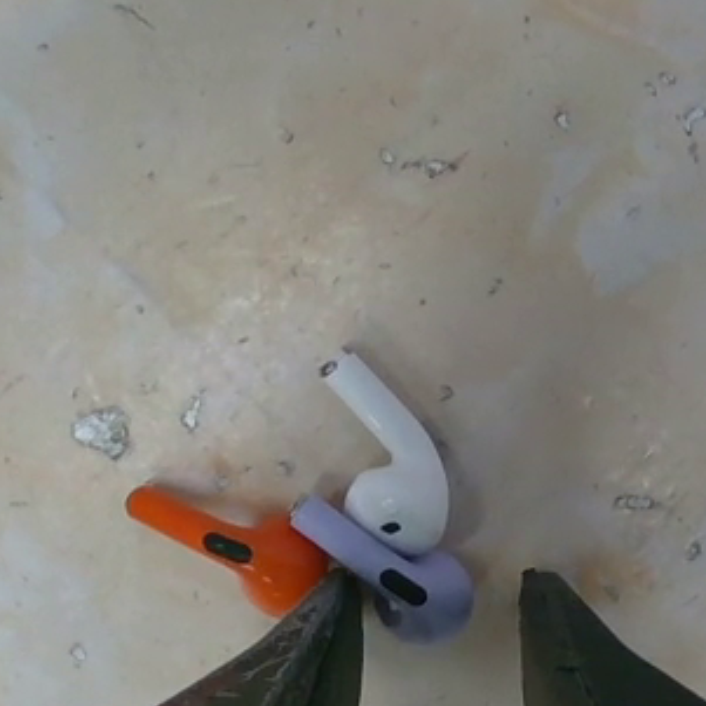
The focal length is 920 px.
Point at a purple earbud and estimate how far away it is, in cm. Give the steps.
Location: (425, 596)
Opposite edges: (344, 514), (460, 630)
Size in the image = √((460 − 344)² + (630 − 514)²) = 164 px
Actual size ≈ 2.6 cm
Distance from the camera = focal length × actual size ÷ size in the image = 920 × 2.6 ÷ 164 = 14.6 cm
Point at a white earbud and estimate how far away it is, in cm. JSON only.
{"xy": [399, 500], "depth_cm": 14.0}
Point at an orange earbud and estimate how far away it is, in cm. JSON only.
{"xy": [277, 566], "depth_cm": 14.2}
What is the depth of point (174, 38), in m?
0.131
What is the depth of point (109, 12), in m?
0.130
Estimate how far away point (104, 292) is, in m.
0.139
